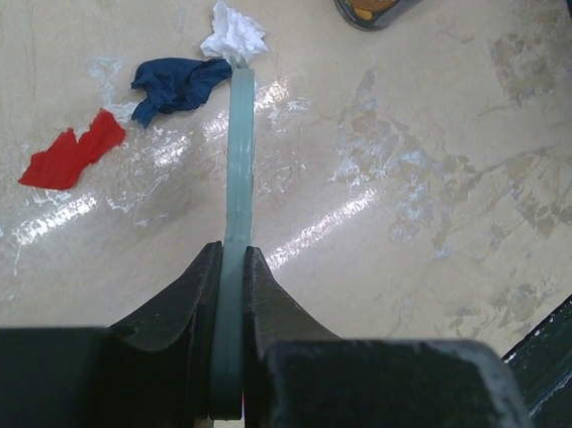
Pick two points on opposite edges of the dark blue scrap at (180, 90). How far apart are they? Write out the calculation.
Actual size: about 4.5 cm
Endpoints: (168, 58), (188, 109)
Size in pixels = sqrt((188 - 168)^2 + (109 - 58)^2) = 55 px
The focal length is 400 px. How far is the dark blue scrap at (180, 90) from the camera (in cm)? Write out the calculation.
Distance from the camera = focal length * actual size / size in pixels = 400 * 4.5 / 55 = 32.7 cm
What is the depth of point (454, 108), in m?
0.412
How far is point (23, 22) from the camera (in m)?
0.312
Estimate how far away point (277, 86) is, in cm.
36.4
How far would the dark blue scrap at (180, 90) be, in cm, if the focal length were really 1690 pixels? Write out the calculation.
Distance from the camera = focal length * actual size / size in pixels = 1690 * 4.5 / 55 = 138.3 cm
